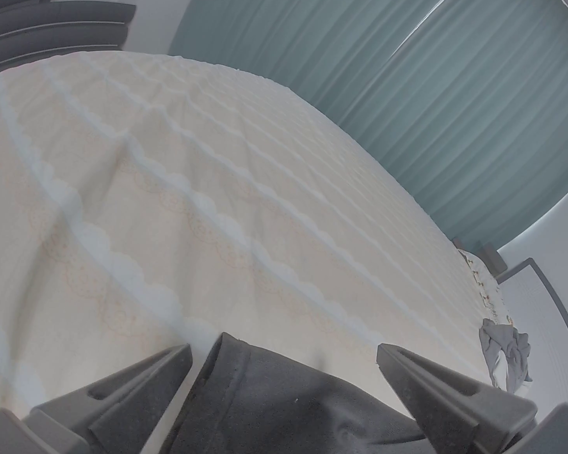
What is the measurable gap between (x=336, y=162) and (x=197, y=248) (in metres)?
0.415

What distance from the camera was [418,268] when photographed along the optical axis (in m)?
0.357

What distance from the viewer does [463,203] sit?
3.978 feet

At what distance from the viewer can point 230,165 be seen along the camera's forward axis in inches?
8.31

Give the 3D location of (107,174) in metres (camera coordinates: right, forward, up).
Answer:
(-0.127, 0.117, 0.042)

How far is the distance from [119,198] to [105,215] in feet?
0.059

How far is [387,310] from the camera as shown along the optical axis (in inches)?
7.95

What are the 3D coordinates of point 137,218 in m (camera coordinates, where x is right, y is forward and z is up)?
(-0.094, 0.114, 0.008)

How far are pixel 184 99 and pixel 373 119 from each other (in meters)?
1.316

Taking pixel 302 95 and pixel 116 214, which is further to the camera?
pixel 302 95

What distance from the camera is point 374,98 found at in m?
1.149

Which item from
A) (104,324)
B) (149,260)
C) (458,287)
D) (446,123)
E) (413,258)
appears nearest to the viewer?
(104,324)

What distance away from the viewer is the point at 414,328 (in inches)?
8.44

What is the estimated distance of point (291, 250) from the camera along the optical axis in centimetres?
17.7

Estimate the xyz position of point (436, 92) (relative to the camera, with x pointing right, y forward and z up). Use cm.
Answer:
(95.0, 97.8, 88.1)

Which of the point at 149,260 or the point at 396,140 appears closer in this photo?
the point at 149,260

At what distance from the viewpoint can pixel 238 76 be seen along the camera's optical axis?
1.885 ft

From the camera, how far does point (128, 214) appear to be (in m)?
0.111

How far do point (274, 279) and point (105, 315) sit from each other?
0.355 feet

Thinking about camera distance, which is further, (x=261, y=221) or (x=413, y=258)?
(x=413, y=258)

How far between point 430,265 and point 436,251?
0.223m

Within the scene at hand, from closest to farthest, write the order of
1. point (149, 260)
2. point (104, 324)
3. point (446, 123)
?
point (104, 324) → point (149, 260) → point (446, 123)

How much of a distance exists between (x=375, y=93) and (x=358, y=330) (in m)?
1.467
